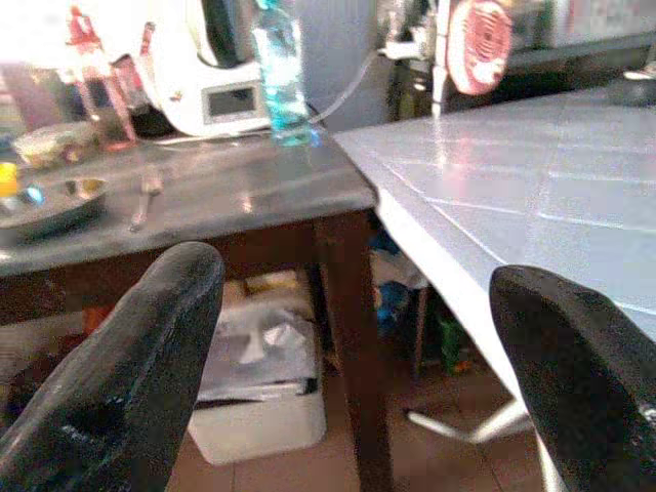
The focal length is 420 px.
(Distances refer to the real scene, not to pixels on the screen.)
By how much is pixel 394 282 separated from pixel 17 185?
66.4cm

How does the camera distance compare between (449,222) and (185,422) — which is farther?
(449,222)

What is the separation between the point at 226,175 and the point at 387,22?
21.94 inches

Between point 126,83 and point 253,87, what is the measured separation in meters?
0.357

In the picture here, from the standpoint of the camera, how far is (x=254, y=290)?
110.9 centimetres

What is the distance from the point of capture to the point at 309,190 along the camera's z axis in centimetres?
50.7

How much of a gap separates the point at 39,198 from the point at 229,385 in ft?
1.683

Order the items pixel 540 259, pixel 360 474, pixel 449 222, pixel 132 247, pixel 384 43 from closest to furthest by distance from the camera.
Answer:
1. pixel 540 259
2. pixel 449 222
3. pixel 132 247
4. pixel 360 474
5. pixel 384 43

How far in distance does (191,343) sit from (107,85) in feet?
3.217

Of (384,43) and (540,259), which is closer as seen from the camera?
(540,259)

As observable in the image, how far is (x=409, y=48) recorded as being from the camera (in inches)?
32.58

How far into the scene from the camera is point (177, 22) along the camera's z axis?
0.859 m

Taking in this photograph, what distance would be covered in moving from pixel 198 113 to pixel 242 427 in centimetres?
68.9

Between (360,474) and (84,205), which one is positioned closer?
(84,205)

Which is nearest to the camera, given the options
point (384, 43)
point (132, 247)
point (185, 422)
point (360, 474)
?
point (185, 422)

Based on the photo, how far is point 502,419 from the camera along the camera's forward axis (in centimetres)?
67.7

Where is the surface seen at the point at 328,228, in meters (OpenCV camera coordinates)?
(-0.005, -0.017, 0.501)

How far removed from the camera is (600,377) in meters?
0.065

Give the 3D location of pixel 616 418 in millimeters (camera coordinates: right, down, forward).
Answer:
(43, 27, 62)

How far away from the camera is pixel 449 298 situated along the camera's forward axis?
0.322 m

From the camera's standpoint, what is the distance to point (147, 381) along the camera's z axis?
0.061 metres

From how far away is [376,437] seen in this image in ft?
2.346

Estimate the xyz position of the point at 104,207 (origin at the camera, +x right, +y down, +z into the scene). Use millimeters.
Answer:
(-298, -44, 539)
